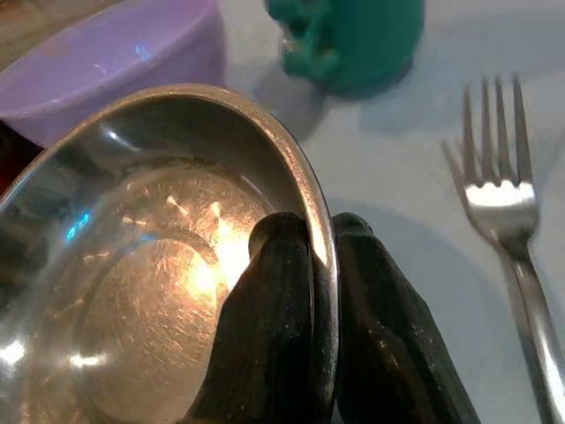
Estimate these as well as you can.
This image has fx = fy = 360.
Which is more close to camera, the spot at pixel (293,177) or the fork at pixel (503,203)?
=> Looks like the spot at pixel (293,177).
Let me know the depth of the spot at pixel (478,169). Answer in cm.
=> It's about 14.0 cm away.
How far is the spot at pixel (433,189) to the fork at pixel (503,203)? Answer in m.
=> It comes to 0.026 m.
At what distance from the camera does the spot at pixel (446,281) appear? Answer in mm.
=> That's 119 mm.
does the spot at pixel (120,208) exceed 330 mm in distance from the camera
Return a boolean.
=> false
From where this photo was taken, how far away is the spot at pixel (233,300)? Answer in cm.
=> The depth is 6.5 cm.
